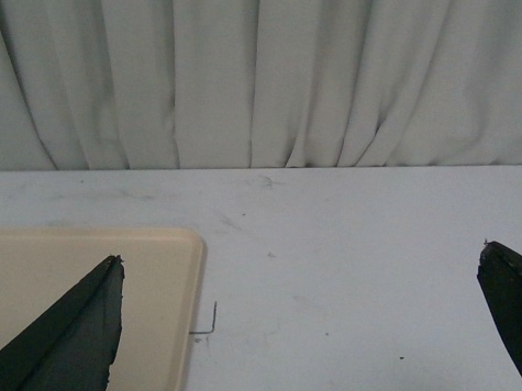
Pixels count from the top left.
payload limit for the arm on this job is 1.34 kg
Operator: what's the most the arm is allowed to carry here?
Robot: 1.34 kg
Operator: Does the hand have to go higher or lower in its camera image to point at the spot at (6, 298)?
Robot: Looks like down.
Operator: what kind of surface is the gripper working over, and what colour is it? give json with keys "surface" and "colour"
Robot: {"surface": "table", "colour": "white"}
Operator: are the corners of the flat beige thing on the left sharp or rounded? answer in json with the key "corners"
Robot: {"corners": "rounded"}
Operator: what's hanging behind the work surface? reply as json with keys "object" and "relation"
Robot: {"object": "grey curtain", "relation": "behind the work surface"}
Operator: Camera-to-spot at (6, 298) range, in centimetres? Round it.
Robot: The depth is 43 centimeters.
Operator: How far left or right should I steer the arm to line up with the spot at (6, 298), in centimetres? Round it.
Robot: That's 25 centimeters to the left.
